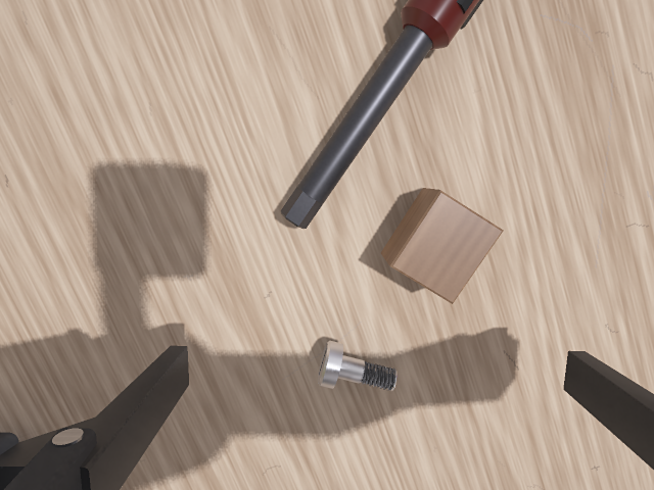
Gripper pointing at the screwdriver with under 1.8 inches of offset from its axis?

No.

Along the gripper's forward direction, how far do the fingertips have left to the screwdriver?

0.5 inches.

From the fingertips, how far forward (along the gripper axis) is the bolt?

0.7 inches.

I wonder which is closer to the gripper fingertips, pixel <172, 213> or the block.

The block.

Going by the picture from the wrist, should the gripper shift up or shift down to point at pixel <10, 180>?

Up.

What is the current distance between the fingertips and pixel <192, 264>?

2.8 inches.

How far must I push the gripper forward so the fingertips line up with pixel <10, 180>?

1.1 inches.

